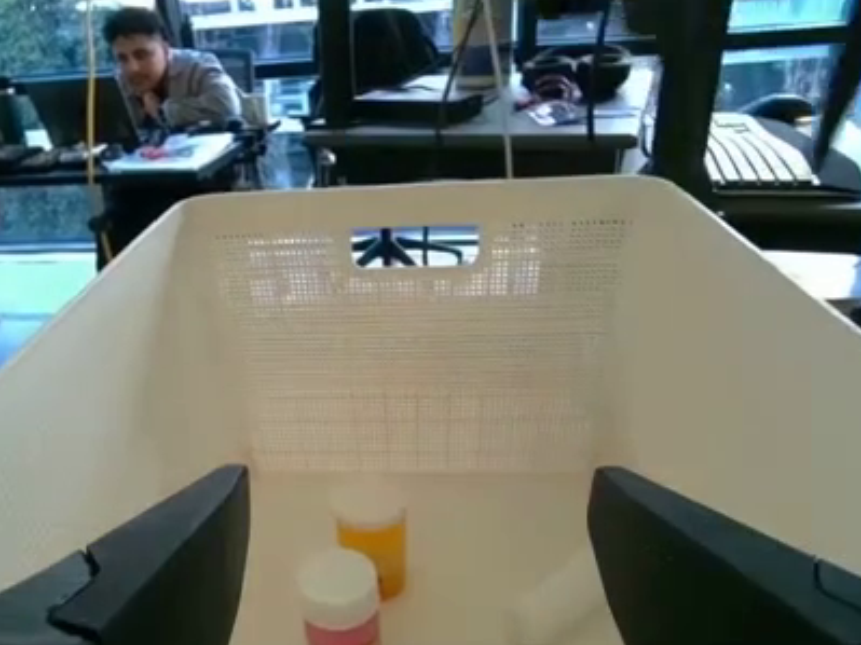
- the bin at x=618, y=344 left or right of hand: Right.
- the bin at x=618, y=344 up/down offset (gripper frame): Down by 6.8cm.
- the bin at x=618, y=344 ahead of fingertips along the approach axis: 30.8cm.
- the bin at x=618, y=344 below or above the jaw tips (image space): Above.
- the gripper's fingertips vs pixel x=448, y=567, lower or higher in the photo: Higher.
